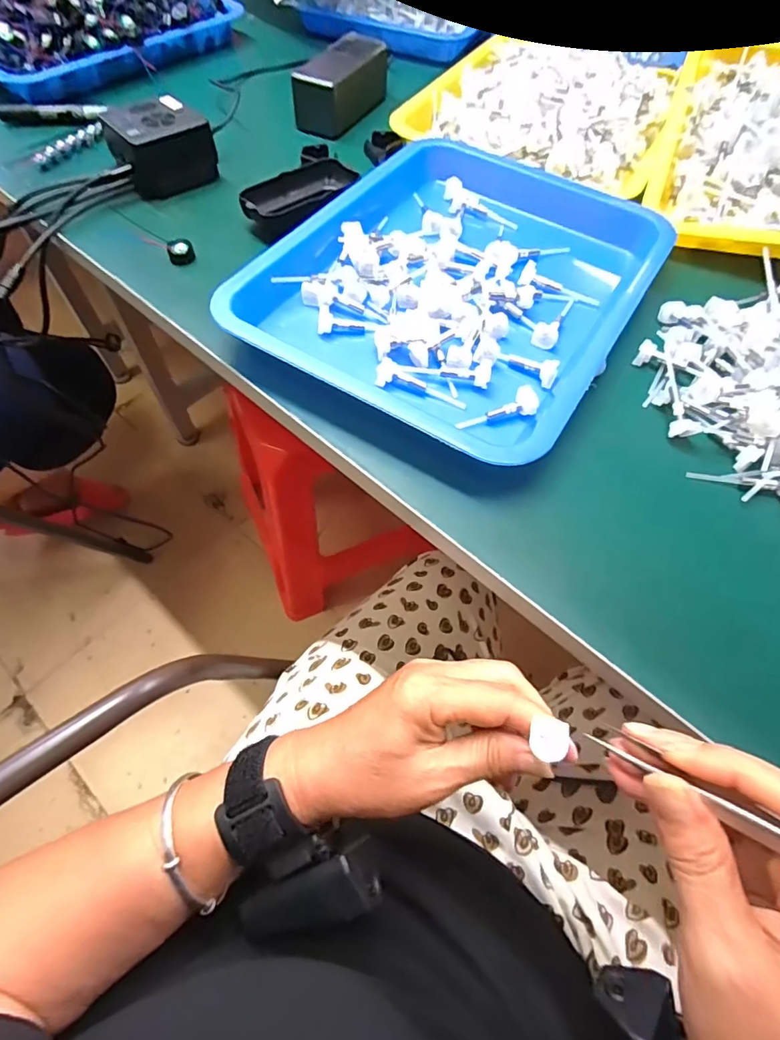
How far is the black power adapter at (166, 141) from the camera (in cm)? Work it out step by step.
Edges: (111, 153), (212, 131)
Real size ≈ 9.7 cm
Size in the image = sqrt((212 - 111)^2 + (153 - 131)^2) = 103 px
Focal length ≈ 500 px
Distance = focal length * real size / size in the image = 500 * 9.7 / 103 = 47.1 cm
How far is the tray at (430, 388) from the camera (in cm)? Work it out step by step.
Edges: (228, 278), (555, 444)
Real size ≈ 29.8 cm
Size in the image = sqrt((555 - 228)^2 + (444 - 278)^2) = 367 px
Distance = focal length * real size / size in the image = 500 * 29.8 / 367 = 40.6 cm
